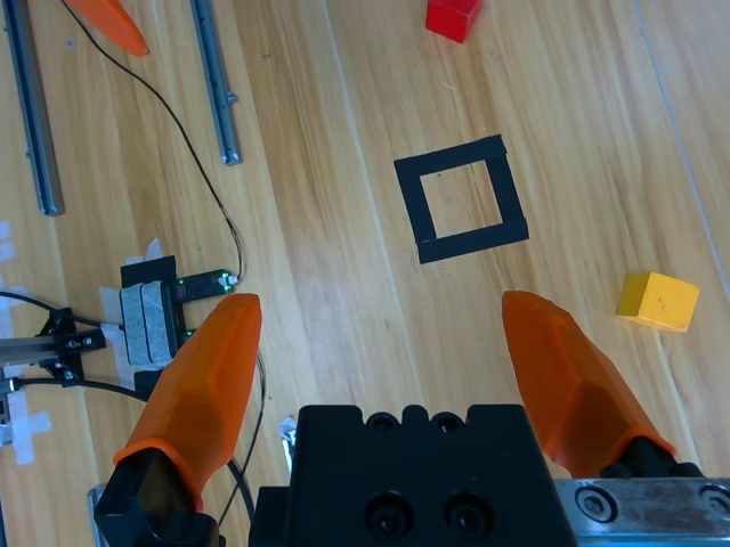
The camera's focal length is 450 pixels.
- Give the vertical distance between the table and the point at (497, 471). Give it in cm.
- 33.9 centimetres
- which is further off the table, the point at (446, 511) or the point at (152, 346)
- the point at (446, 511)
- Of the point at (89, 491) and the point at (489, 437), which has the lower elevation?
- the point at (89, 491)
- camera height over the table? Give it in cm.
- 41.4 centimetres
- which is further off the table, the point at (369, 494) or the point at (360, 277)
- the point at (369, 494)
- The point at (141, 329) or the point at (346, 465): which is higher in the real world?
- the point at (346, 465)
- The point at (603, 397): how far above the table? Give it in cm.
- 30.9 centimetres
